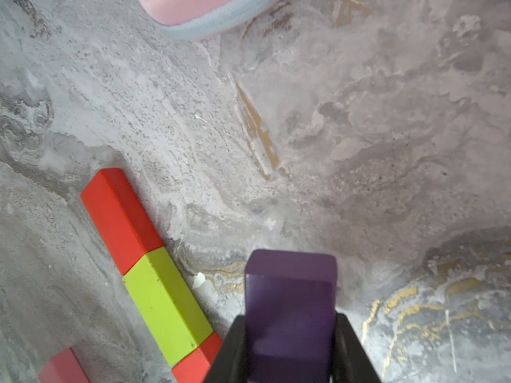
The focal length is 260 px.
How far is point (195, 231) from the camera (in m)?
0.16
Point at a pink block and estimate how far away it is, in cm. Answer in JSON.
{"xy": [64, 382], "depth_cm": 20.3}
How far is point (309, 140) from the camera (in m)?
0.13
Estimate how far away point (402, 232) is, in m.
0.12
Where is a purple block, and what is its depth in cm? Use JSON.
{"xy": [289, 279], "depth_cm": 7.6}
